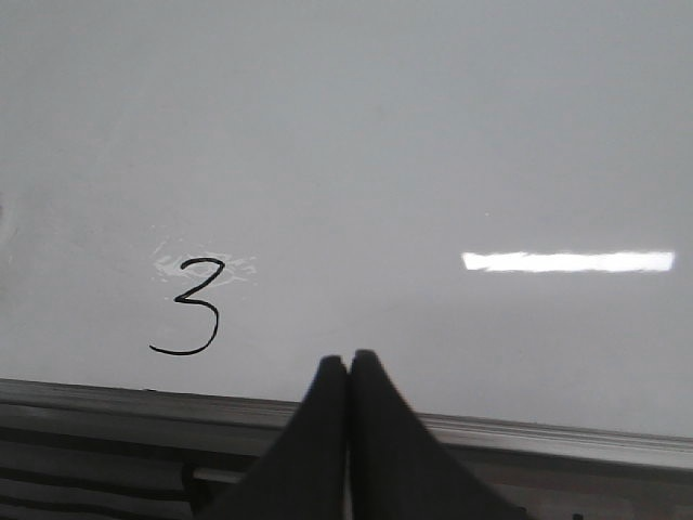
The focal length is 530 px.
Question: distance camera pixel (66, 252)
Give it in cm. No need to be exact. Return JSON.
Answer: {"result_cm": 44}

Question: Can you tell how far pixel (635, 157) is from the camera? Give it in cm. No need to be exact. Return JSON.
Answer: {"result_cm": 32}

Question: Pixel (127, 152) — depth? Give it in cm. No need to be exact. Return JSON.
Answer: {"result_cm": 43}

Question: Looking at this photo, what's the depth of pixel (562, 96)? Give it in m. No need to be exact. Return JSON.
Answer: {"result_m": 0.33}

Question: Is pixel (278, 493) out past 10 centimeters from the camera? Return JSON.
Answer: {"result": false}

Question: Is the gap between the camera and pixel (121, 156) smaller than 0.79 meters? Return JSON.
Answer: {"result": true}

